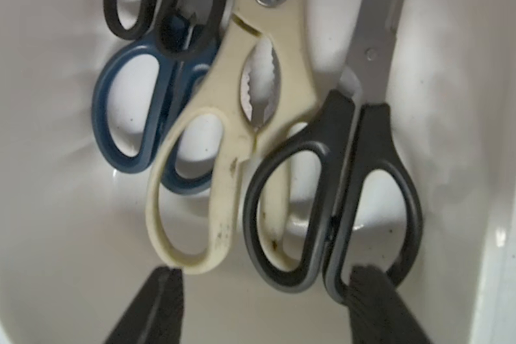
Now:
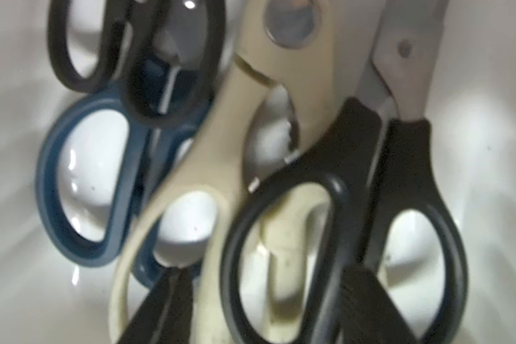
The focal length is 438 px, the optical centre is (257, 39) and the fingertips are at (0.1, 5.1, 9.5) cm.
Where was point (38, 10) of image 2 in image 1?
out of view
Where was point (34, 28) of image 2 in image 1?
out of view
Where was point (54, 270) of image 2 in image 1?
[101, 179]
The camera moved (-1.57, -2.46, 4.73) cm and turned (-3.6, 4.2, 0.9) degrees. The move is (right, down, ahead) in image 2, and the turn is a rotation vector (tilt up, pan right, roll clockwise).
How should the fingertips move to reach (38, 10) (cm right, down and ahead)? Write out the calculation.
Same point in image 1: out of view, so can't triangulate
Depth by eye ≈ 13.2 cm
Right of the camera = (x - centre x) * depth / focal length = (38 - 257) * 13.2 / 438 = -6.6 cm
Down from the camera = (y - centre y) * depth / focal length = (10 - 39) * 13.2 / 438 = -0.9 cm
Offset = (right, down, depth) - fingertips = (-6.6, -0.9, 13.2) - (0.1, 5.1, 9.5) = (-6.7, -6.0, 3.7) cm
Between the fingers? no
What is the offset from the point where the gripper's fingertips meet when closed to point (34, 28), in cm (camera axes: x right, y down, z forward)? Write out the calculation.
Same point in image 1: out of view, so can't triangulate
Depth by eye ≈ 13.1 cm
Right of the camera = (x - centre x) * depth / focal length = (34 - 257) * 13.1 / 438 = -6.7 cm
Down from the camera = (y - centre y) * depth / focal length = (28 - 39) * 13.1 / 438 = -0.3 cm
Offset = (right, down, depth) - fingertips = (-6.7, -0.3, 13.1) - (0.1, 5.1, 9.5) = (-6.8, -5.4, 3.6) cm
Between the fingers? no
